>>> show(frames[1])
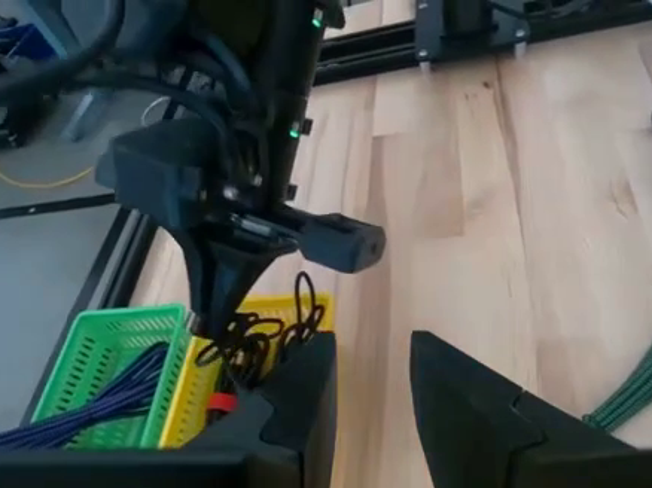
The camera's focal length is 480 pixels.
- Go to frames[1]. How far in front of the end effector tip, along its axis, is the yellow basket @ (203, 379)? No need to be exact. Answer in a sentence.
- The fingertips would draw even with the yellow basket @ (203, 379) after a forward move of 223 mm.
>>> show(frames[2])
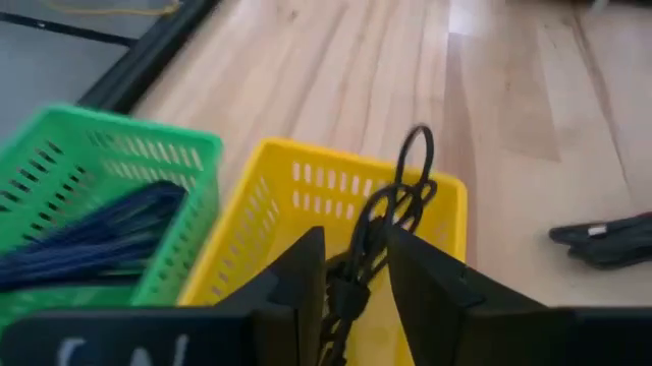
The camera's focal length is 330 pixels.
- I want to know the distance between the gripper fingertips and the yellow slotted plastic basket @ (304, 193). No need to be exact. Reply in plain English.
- Distance from the fingertips to the yellow slotted plastic basket @ (304, 193): 97 mm.
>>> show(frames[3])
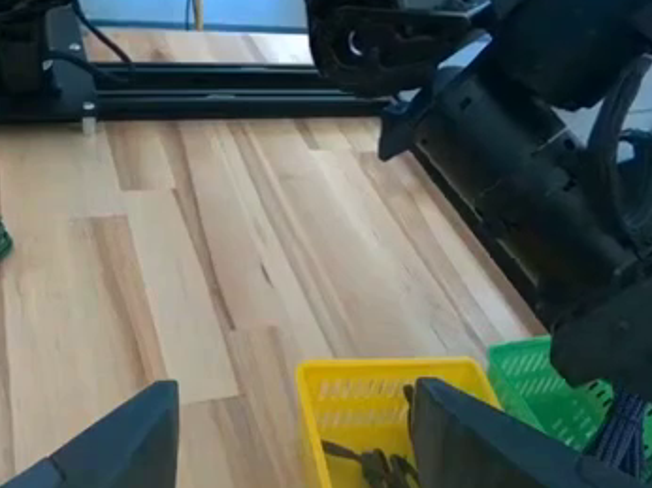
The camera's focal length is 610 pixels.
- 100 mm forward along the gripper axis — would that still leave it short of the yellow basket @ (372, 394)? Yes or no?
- Yes
